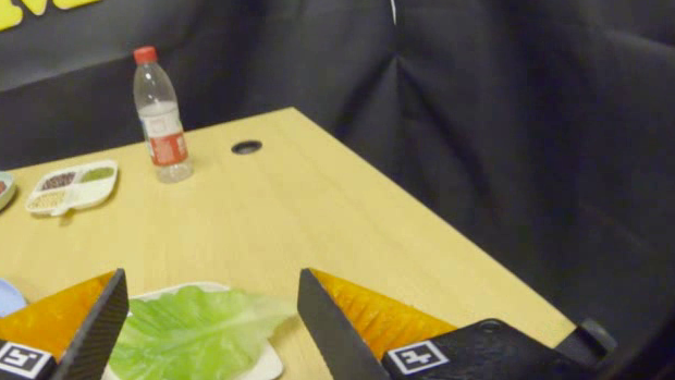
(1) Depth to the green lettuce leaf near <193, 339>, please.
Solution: 237 mm.
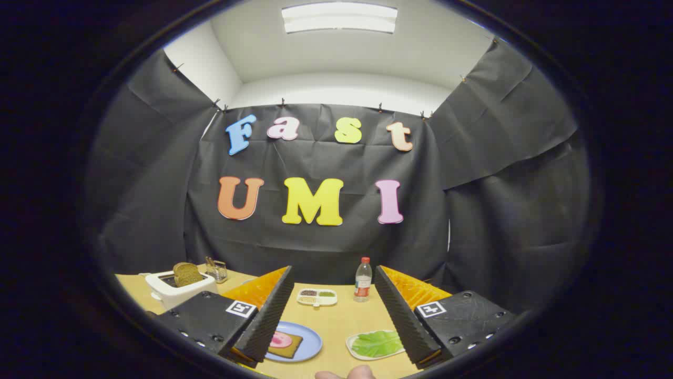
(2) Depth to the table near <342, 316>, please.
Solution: 418 mm.
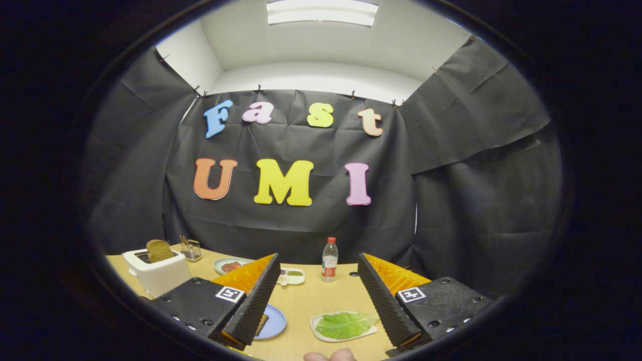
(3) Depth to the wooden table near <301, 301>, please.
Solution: 376 mm.
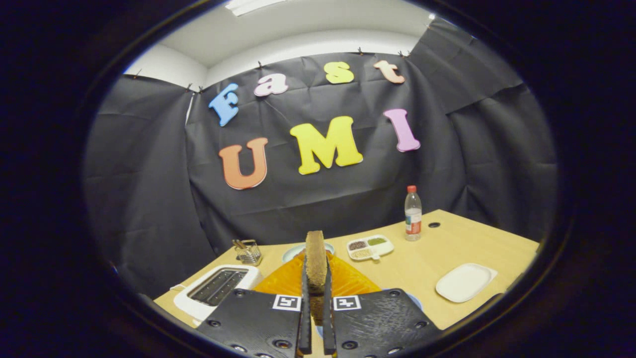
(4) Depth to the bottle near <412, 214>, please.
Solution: 486 mm.
